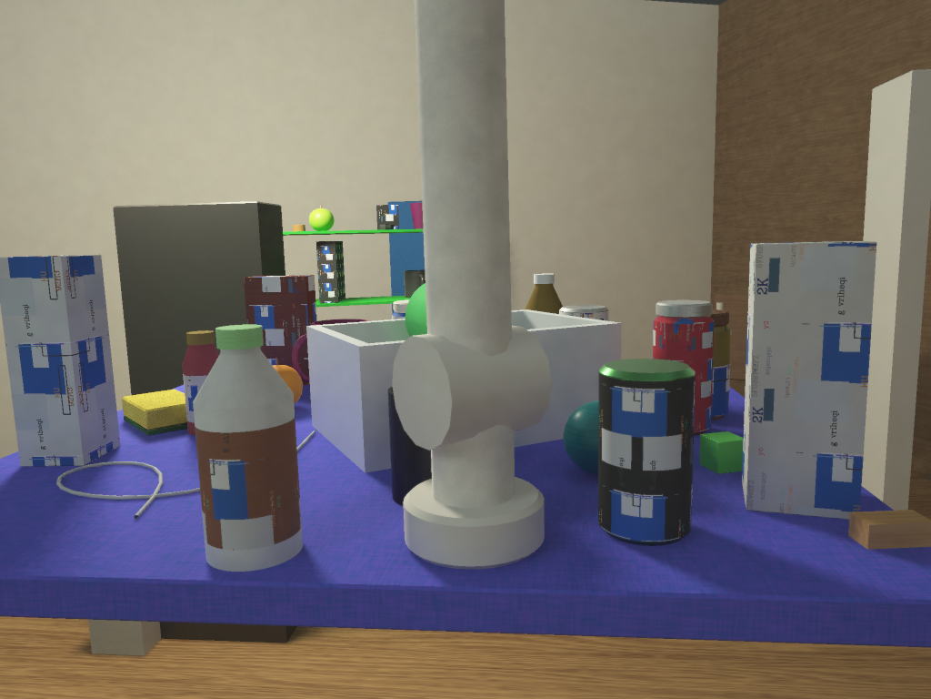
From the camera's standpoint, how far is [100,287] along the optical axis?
2.404 ft

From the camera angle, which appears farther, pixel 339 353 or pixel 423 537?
pixel 339 353

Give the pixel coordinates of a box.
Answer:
[58, 359]

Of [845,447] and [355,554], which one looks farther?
[845,447]

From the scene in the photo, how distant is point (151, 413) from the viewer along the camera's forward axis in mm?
806

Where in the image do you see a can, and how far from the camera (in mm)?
(645, 450), 471 mm

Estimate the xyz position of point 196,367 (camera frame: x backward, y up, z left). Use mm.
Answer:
(-791, -20, 304)

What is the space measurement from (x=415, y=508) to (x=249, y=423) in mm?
123

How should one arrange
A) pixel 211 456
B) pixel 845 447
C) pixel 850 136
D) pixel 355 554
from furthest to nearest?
pixel 850 136, pixel 845 447, pixel 355 554, pixel 211 456

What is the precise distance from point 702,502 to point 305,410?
1.747 ft

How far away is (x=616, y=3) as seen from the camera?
416.5cm

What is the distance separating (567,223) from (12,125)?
3.016 meters

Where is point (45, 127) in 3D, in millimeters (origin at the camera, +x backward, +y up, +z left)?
(-3524, 1117, 2116)

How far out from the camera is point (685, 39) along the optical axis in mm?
4305

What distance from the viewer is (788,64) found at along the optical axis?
3.771 m

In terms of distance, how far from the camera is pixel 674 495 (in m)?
0.478

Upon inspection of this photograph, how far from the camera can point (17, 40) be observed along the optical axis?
11.292 feet

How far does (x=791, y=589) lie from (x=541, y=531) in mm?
157

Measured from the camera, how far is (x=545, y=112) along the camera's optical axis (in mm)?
4149
